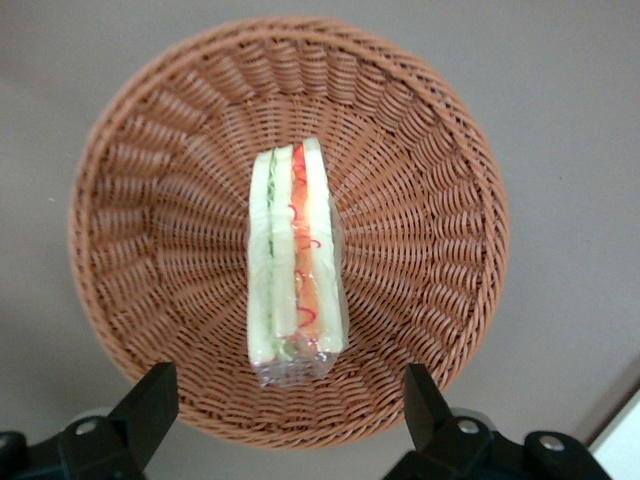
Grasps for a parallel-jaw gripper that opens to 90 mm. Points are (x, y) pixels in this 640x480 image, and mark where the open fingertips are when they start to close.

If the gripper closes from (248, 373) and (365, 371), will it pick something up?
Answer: No

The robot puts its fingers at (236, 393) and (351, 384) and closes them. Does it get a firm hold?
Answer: No

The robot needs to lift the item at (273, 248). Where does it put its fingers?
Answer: [[236, 285], [356, 273]]

